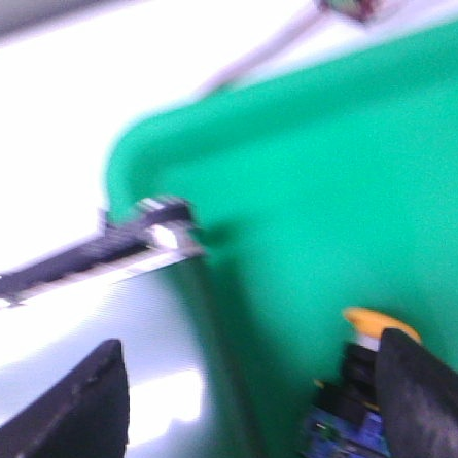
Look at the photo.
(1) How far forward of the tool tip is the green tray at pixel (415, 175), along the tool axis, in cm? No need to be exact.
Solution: 20
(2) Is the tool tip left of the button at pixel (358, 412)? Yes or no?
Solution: yes
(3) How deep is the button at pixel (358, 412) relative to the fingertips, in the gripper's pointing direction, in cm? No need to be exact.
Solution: 10
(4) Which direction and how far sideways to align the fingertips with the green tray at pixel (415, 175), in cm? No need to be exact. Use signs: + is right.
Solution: +10
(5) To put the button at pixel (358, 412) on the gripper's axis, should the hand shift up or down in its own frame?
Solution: down
